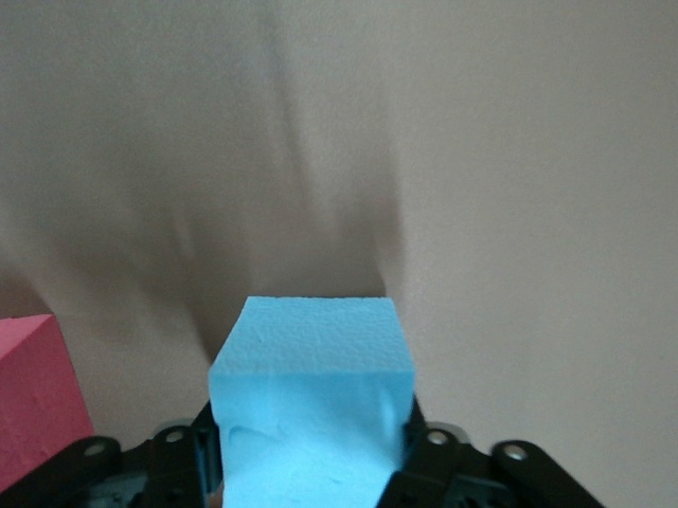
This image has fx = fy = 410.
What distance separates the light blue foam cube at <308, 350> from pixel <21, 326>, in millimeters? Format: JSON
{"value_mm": 108}
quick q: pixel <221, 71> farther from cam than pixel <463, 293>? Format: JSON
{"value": false}
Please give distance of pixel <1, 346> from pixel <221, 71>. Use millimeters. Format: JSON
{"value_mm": 118}
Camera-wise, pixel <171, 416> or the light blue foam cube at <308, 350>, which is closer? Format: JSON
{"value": "light blue foam cube at <308, 350>"}
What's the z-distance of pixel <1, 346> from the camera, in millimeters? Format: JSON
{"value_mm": 135}
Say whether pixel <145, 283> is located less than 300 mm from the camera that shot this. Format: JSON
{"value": true}
